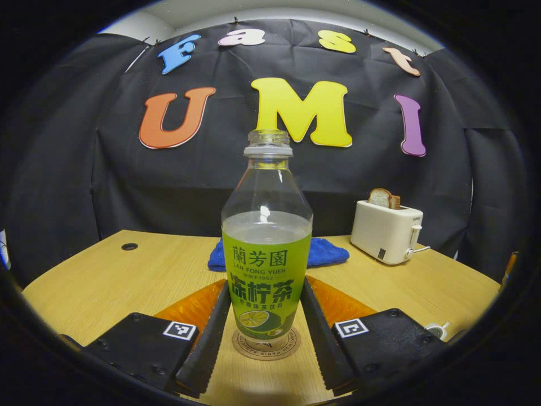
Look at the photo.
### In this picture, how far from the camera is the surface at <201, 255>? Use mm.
About 410 mm.

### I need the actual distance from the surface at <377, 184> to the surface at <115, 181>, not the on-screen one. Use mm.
About 965 mm.

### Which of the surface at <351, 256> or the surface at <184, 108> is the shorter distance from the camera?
The surface at <351, 256>.

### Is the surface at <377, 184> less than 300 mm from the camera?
Nope.

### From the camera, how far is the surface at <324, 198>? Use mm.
About 527 mm.

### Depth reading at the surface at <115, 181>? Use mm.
About 497 mm.

